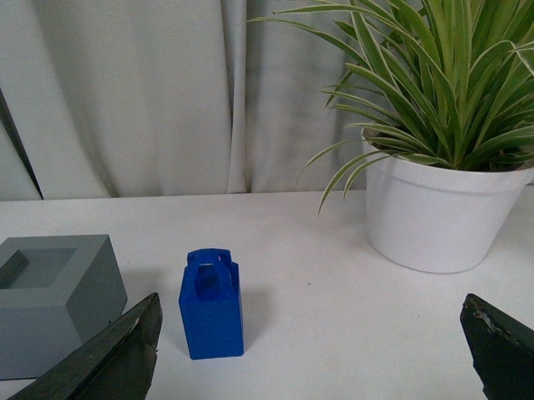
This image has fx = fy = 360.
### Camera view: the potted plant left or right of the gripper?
right

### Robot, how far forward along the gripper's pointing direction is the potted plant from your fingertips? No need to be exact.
0.25 m

